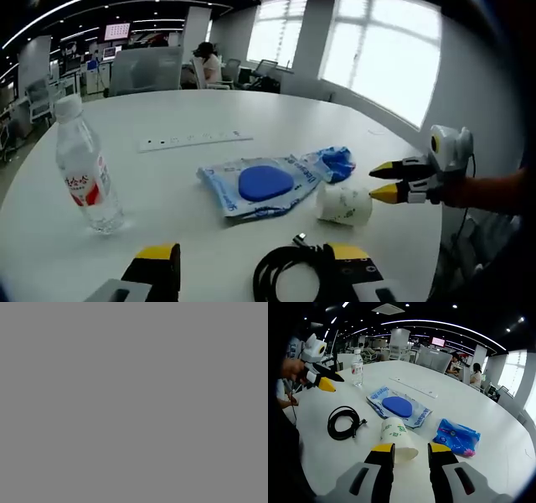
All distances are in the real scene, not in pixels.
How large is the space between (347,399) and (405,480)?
34.2cm

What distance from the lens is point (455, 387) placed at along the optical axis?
639mm

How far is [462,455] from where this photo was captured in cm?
18.9

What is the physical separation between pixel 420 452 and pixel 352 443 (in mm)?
173

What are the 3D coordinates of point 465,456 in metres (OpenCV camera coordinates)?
(0.166, 0.152, 0.187)

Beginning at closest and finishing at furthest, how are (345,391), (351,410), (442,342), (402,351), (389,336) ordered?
1. (351,410)
2. (345,391)
3. (442,342)
4. (402,351)
5. (389,336)

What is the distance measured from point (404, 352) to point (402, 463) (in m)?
3.68

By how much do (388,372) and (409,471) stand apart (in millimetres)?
621

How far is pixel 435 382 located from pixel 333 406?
629 mm

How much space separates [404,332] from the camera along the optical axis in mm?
4118

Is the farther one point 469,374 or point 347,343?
point 347,343

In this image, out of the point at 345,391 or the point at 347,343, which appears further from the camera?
the point at 347,343

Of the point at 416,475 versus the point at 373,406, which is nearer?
the point at 416,475

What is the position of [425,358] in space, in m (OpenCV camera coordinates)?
(0.219, -0.634, 1.076)

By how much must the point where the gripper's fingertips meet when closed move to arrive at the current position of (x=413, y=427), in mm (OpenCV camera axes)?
(1, 13, 125)

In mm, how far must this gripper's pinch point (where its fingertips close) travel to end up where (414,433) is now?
114

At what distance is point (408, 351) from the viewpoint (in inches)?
131.82

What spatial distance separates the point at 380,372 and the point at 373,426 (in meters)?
0.48

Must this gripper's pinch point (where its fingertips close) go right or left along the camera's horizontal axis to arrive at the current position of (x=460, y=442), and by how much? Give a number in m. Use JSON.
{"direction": "right", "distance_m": 0.129}

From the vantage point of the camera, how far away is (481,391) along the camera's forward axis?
1.82 meters

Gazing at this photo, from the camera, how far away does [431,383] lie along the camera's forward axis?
565 mm

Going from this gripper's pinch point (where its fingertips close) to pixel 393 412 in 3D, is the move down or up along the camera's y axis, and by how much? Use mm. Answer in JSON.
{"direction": "up", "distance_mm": 30}

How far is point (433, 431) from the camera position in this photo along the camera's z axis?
0.837 ft

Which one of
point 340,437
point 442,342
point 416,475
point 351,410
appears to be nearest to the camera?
point 416,475

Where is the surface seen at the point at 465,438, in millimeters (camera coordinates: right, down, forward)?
(157, 96, 198)

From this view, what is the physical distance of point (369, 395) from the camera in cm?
31.4

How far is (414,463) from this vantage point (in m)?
0.17
